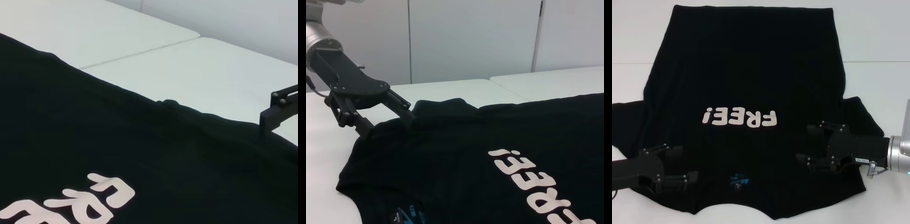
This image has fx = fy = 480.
Tell me the distance between the camera and the shirt seen at x=32, y=127. Give it in cm.
The shirt seen at x=32, y=127 sits 45.3 cm from the camera.

So is the surface at x=105, y=196 further from the camera than 30 cm, would you say?
Yes.

Between the surface at x=143, y=149 and the surface at x=100, y=25, which is nearer the lens?
In the depth comparison of the surface at x=100, y=25 and the surface at x=143, y=149, the closer one is the surface at x=143, y=149.

Distance to the surface at x=264, y=5 exceeds distance to the surface at x=255, y=207 by how much? Give it in cm.
Relative to the surface at x=255, y=207, the surface at x=264, y=5 is further back by 46.2 cm.

How far into the scene is the surface at x=230, y=110, counting from the camera? Give it in cm.
The surface at x=230, y=110 lies at roughly 60.5 cm from the camera.

